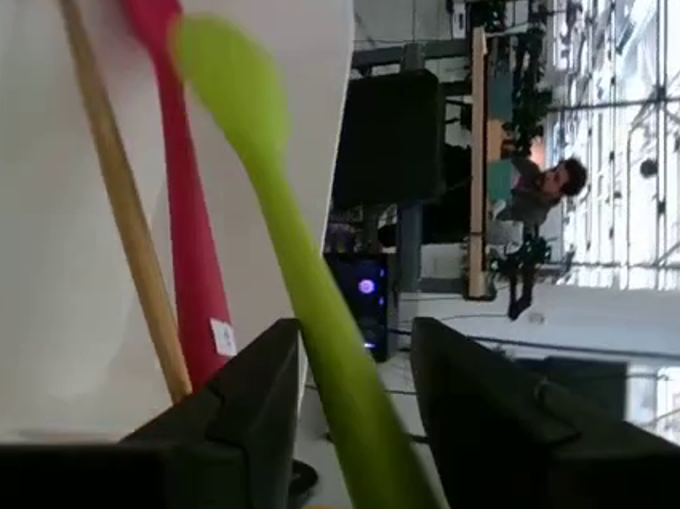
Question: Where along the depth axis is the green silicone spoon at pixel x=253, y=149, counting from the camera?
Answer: 133 millimeters.

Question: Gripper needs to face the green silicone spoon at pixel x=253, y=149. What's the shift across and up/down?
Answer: Left: 24 millimeters, up: 33 millimeters.

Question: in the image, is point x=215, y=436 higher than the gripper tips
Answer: No.

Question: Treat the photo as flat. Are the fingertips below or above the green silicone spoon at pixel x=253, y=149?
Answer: Below.

